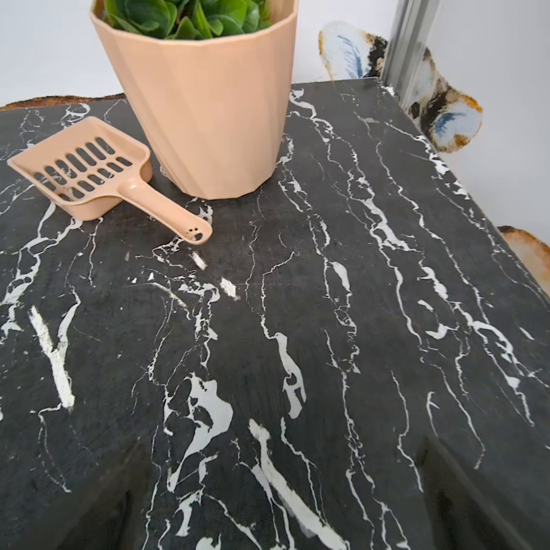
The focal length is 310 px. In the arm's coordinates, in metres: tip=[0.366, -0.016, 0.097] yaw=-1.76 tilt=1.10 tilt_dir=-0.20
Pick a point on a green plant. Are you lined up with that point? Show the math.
Green plant: pixel (174, 19)
Where the gripper would land if lowered vertically: (282, 483)
Offset right in the image ≈ -0.066 m
Offset up in the image ≈ 0.201 m
Image right, in the arm's axes = (cos(yaw), sin(yaw)) = (cos(-1.76), sin(-1.76)) = (-0.188, -0.982)
Image up, in the arm's axes = (-sin(yaw), cos(yaw)) = (0.982, -0.188)
Move = offset right * image right + offset up * image up = -0.066 * (-0.188, -0.982) + 0.201 * (0.982, -0.188) = (0.210, 0.027) m
New position = tip + move = (0.366, -0.016) + (0.210, 0.027) = (0.576, 0.011) m
Length of the move = sqrt(0.210^2 + 0.027^2) = 0.212 m
Lined up (within 0.02 m)? 0.212 >= 0.02, so no
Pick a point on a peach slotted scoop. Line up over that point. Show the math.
Peach slotted scoop: pixel (88, 167)
Where the gripper would land if lowered vertically: (282, 483)
Offset right in the image ≈ -0.184 m
Offset up in the image ≈ 0.233 m
Image right, in the arm's axes = (cos(yaw), sin(yaw)) = (cos(-1.76), sin(-1.76)) = (-0.188, -0.982)
Image up, in the arm's axes = (-sin(yaw), cos(yaw)) = (0.982, -0.188)
Move = offset right * image right + offset up * image up = -0.184 * (-0.188, -0.982) + 0.233 * (0.982, -0.188) = (0.263, 0.137) m
New position = tip + move = (0.366, -0.016) + (0.263, 0.137) = (0.629, 0.121) m
Length of the move = sqrt(0.263^2 + 0.137^2) = 0.297 m
Lined up before moving (within 0.02 m)? 0.297 >= 0.02, so no
